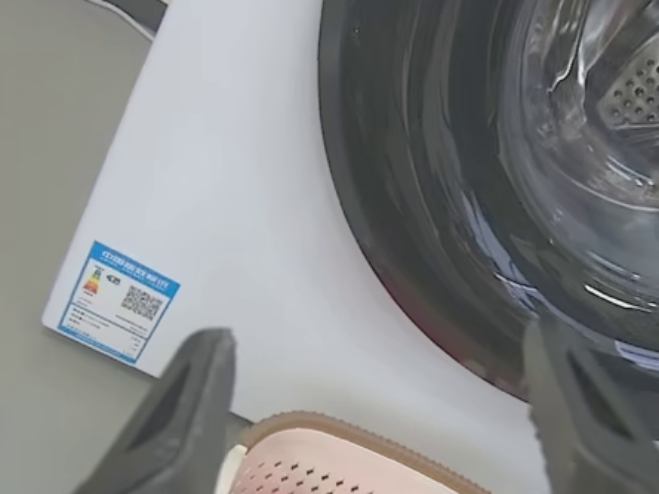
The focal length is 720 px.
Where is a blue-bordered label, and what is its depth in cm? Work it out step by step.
Position in the image: (125, 293)
Edge pixels: (76, 285), (155, 324)
Size in pixels = sqrt((155 - 76)^2 + (324 - 285)^2) = 88 px
Real size: about 6.9 cm
Depth = focal length * real size / size in pixels = 720 * 6.9 / 88 = 56.5 cm
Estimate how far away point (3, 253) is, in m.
0.66
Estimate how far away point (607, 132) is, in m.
0.44
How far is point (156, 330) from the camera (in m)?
0.59
